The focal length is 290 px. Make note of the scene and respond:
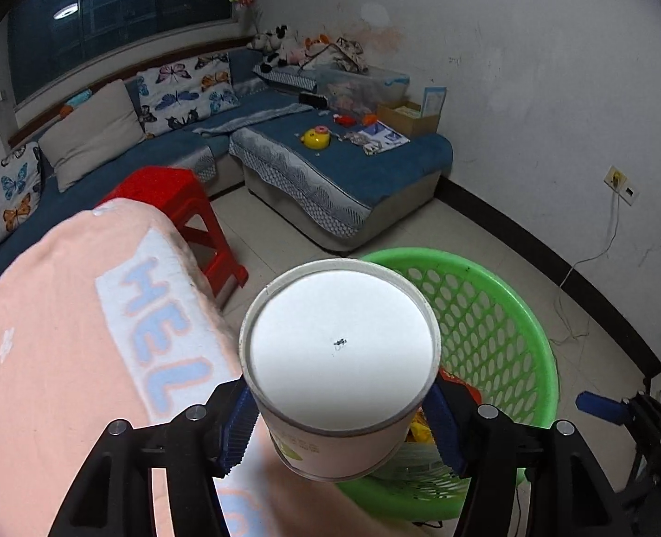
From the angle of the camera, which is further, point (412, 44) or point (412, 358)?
point (412, 44)

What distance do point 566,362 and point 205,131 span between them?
1974mm

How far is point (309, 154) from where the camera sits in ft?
3.352

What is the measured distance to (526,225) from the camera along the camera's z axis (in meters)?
1.142

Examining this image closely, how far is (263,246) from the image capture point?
118.6 cm

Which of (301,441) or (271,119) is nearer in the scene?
(301,441)

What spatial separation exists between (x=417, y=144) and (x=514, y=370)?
1.112 metres

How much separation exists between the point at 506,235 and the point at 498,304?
4.011 feet

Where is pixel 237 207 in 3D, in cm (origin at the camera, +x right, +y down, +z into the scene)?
(-46.4, -30.7, 135.4)

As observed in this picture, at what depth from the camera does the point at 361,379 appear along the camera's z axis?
0.069m

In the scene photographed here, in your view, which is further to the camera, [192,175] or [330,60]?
[330,60]

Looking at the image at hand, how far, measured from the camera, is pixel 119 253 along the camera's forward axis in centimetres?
25.1

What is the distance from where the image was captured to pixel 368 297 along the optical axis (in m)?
0.085

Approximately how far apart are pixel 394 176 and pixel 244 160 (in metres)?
0.657

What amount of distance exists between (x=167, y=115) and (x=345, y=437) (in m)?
1.779

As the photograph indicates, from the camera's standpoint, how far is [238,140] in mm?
1182

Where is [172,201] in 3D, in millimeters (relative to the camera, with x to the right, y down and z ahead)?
(-400, -176, 634)

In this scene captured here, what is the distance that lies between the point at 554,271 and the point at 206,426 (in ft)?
5.096

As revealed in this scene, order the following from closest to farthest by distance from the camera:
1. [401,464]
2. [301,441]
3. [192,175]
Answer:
[301,441]
[401,464]
[192,175]

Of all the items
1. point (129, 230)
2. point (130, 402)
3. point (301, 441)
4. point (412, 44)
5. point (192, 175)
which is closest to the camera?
point (301, 441)

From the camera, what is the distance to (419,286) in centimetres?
33.4

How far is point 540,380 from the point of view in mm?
218

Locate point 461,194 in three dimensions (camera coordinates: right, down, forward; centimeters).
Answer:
(68.4, -39.6, 136.3)
